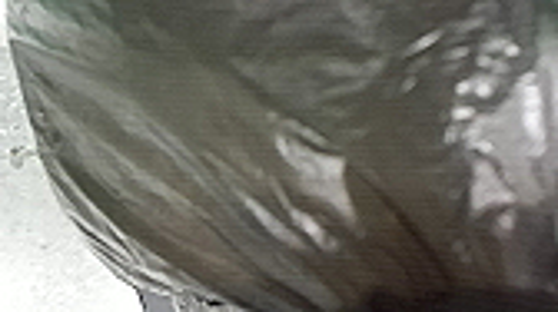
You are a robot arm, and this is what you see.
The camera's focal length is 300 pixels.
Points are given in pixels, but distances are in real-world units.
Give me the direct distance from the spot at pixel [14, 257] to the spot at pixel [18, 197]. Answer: About 17.7 cm
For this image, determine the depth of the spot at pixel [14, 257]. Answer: About 83.5 cm
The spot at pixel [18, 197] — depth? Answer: About 80.4 cm
